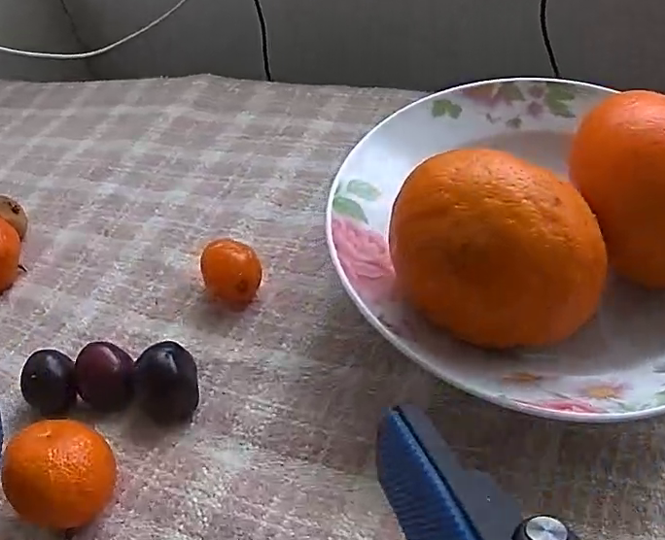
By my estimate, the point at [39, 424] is 17.1 centimetres from the camera.
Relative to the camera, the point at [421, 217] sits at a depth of 17.3 centimetres.
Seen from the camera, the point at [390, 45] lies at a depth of 45.5 centimetres.
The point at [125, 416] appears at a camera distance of 20.6 centimetres.
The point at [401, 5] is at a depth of 42.8 centimetres.
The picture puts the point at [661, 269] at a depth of 18.6 centimetres.
